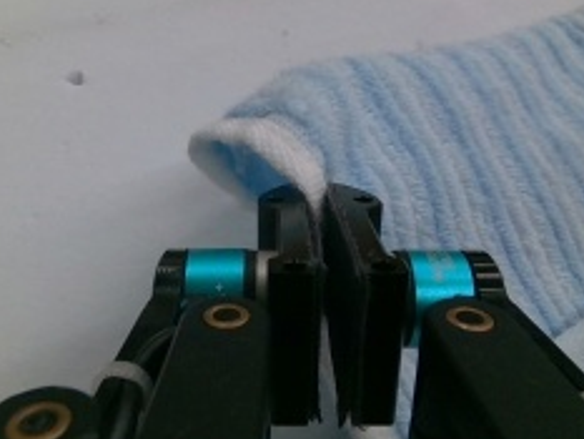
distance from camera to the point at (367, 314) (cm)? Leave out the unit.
8.1
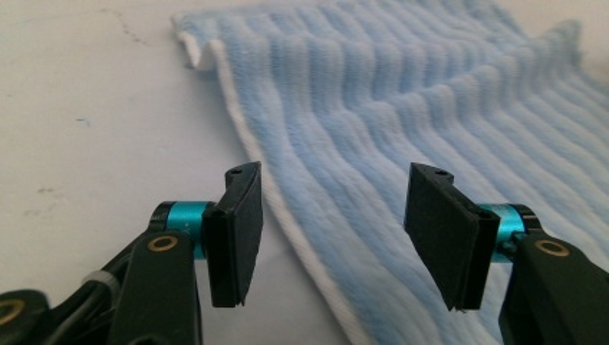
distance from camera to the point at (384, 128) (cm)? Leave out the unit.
16.5
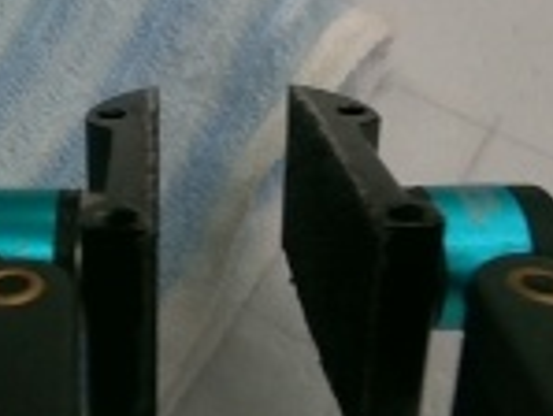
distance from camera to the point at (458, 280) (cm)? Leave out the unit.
7.7
